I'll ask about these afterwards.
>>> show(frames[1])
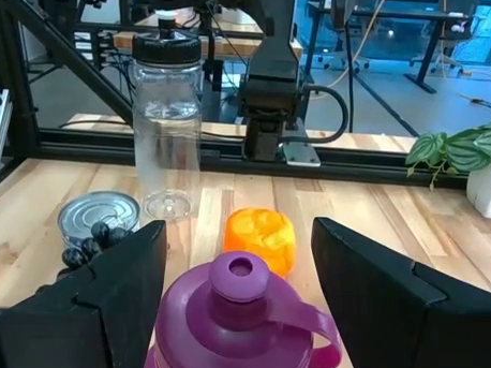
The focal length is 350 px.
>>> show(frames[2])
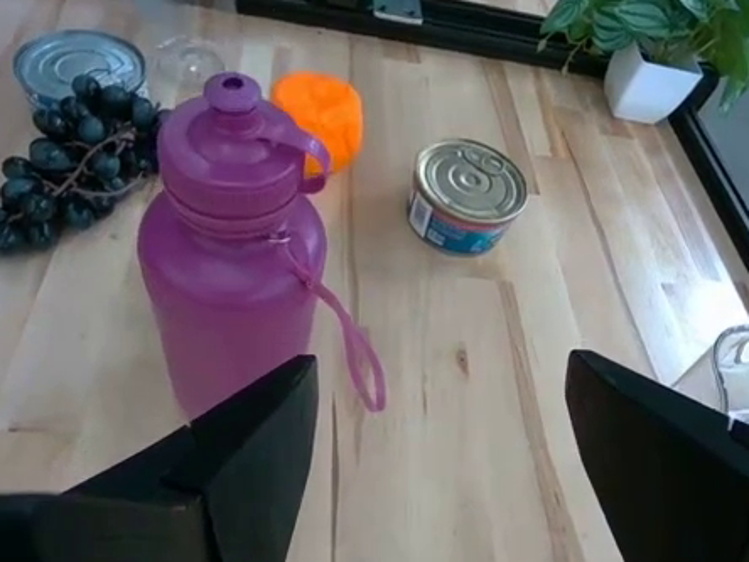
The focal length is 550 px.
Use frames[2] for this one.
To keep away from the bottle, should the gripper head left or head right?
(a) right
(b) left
(a) right
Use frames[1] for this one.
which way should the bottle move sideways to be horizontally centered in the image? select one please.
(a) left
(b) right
(b) right
